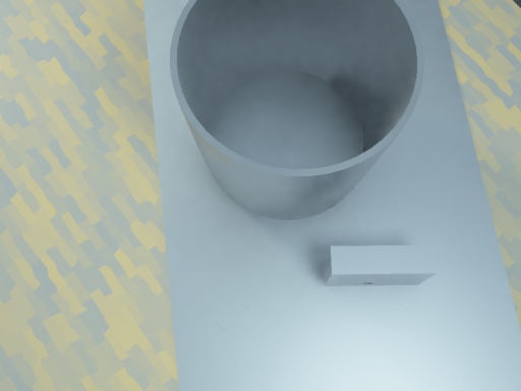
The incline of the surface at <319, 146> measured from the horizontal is 0 degrees.
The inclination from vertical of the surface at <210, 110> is 6 degrees.
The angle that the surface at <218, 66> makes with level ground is 85 degrees.
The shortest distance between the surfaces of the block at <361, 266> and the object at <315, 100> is 1.4 inches.
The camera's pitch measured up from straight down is 17 degrees.
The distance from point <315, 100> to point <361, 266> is 7.2 inches.
